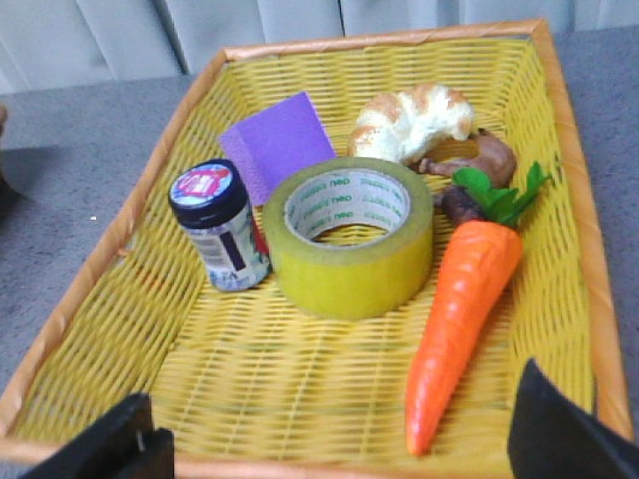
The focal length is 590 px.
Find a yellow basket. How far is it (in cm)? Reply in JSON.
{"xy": [275, 396], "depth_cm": 34.2}
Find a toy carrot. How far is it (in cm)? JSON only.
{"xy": [484, 250], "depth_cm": 33.4}
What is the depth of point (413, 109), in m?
0.444
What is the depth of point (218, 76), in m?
0.510
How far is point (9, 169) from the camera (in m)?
0.597
